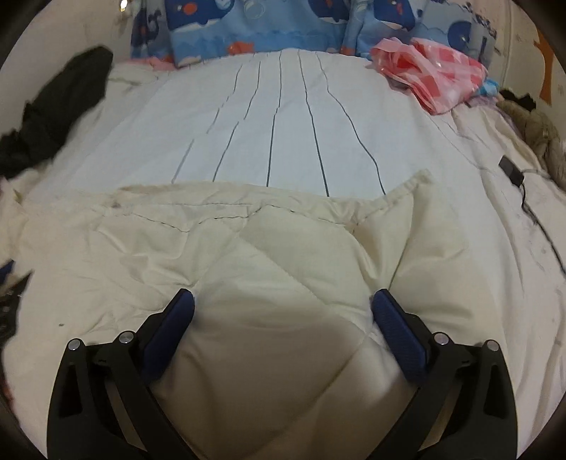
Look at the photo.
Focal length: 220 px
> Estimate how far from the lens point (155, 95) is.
44.7 centimetres
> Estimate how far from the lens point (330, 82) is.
40.3 centimetres
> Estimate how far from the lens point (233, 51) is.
58.3 centimetres
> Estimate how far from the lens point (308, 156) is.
23.1 centimetres
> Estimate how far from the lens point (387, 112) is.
32.5 centimetres
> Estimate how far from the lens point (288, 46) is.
59.1 centimetres
